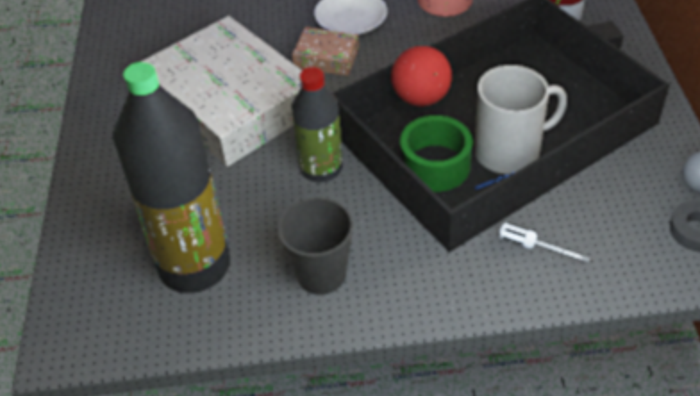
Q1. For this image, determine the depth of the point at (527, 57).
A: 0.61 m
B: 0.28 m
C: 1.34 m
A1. C

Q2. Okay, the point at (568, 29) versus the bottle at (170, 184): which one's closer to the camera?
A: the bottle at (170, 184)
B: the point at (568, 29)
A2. A

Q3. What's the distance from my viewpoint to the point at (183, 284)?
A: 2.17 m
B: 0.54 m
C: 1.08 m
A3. C

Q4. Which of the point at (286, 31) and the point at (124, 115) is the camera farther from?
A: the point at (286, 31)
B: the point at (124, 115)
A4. A

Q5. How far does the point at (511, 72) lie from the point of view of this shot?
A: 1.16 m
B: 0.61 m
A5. A

